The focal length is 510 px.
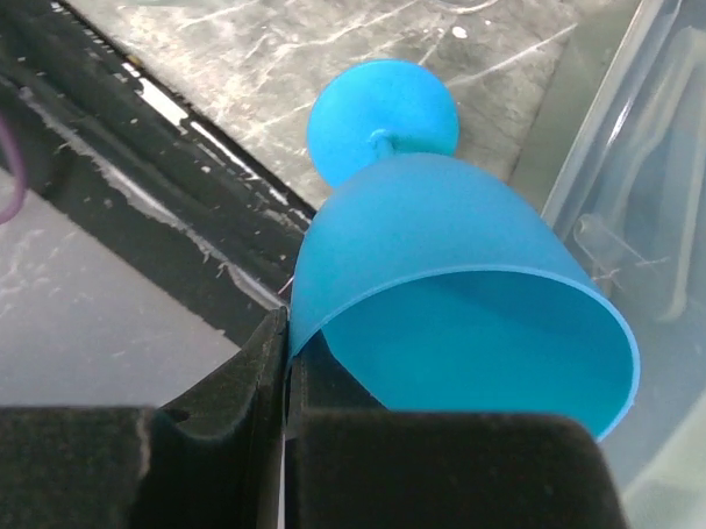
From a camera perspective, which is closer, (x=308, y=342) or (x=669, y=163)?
(x=308, y=342)

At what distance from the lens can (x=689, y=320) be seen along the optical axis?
148 millimetres

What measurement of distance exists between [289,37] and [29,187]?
207 millimetres

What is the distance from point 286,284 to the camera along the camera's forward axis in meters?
0.356

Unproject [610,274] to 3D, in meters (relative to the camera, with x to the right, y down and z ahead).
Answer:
(0.087, 0.004, 0.179)

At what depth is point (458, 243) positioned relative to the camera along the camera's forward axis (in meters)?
0.108

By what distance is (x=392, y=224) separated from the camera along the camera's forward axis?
119 millimetres

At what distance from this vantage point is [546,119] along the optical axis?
280mm

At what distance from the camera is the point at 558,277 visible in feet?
0.340

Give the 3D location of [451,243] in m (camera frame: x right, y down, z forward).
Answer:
(0.020, -0.004, 0.108)

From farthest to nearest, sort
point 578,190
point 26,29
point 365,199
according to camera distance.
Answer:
1. point 26,29
2. point 578,190
3. point 365,199

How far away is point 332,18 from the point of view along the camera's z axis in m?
0.281

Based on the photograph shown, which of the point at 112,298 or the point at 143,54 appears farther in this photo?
the point at 112,298

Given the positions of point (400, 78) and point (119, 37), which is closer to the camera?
point (400, 78)

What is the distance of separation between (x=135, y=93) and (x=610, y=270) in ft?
0.911

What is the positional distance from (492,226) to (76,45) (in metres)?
0.295

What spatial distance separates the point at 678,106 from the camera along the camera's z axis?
0.547 ft

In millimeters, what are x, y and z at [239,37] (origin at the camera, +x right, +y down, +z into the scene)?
(-67, -132, 288)

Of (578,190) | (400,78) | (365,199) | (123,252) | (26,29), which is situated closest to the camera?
(365,199)

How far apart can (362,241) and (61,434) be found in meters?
0.091

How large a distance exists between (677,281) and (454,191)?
77mm

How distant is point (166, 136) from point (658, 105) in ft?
0.863

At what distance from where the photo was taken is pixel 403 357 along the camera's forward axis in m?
0.165
